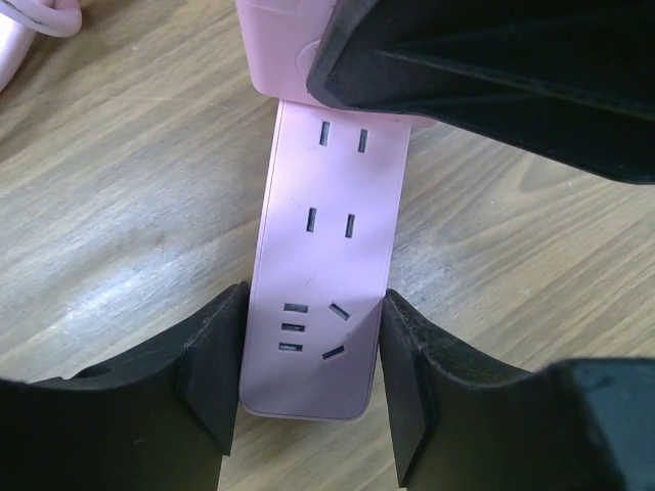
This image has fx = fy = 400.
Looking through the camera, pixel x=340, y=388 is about 0.134 m away.
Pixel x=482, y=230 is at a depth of 0.167 m.
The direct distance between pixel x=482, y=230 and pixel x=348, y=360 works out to 0.081 m.
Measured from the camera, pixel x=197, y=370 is 0.092 m away.
